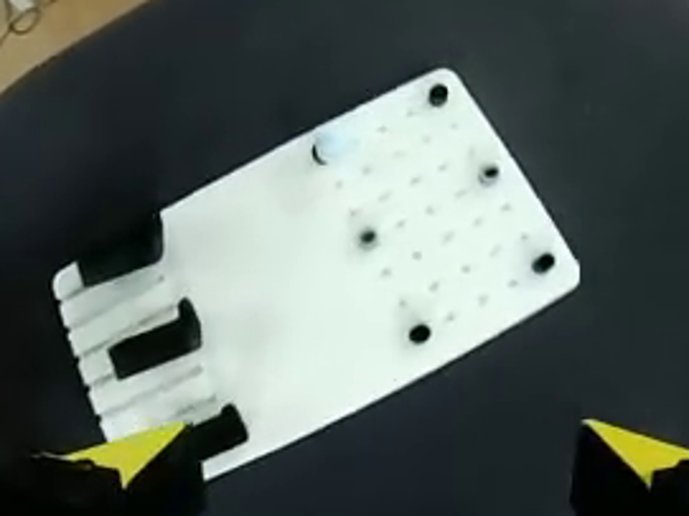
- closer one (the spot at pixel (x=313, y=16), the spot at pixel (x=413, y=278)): the spot at pixel (x=413, y=278)
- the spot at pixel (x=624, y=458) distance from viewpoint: 0.082 meters
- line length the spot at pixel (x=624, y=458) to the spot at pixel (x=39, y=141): 0.421 meters
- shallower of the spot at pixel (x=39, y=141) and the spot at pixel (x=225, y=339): the spot at pixel (x=225, y=339)
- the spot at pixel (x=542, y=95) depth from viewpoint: 0.321 meters
